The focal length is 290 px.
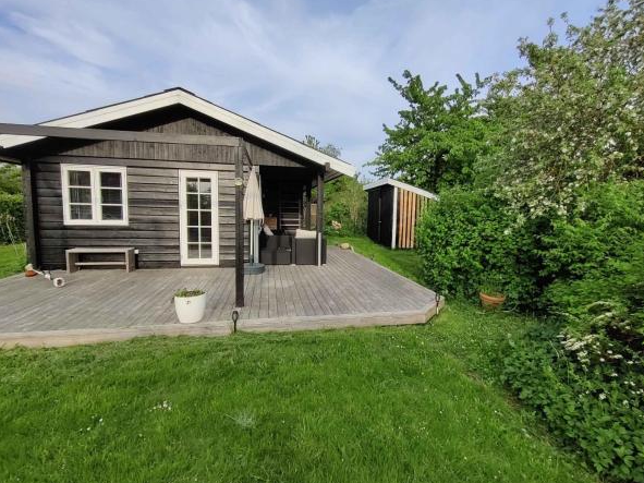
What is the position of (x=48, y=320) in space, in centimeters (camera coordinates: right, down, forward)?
(-318, 91, 345)

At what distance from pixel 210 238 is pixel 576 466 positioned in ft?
21.5

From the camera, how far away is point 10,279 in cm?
537

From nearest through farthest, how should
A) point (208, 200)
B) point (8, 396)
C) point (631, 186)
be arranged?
point (8, 396) → point (631, 186) → point (208, 200)

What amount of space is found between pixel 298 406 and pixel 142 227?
19.2ft

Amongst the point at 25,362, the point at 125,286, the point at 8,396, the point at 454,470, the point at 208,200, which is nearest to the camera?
the point at 454,470

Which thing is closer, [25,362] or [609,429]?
[609,429]

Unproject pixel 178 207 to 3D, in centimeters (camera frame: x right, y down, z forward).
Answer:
(-319, -76, 648)

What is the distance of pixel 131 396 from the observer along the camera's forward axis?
224 cm

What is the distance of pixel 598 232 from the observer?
10.8 ft

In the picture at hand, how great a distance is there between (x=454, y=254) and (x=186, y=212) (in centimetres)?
559

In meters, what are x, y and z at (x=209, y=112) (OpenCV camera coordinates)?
(-2.28, -2.64, 5.90)

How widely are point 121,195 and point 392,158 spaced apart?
39.6ft

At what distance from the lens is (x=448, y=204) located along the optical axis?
5.06m

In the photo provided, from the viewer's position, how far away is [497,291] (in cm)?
444

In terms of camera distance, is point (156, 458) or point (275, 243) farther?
point (275, 243)

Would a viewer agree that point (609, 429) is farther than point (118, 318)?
No

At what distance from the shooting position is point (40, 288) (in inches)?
189

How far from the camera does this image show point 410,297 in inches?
178

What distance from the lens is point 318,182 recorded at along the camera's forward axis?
681 cm

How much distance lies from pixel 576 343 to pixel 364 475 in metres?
1.92

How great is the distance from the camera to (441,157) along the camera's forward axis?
14.0m

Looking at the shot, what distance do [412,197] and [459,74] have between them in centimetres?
825
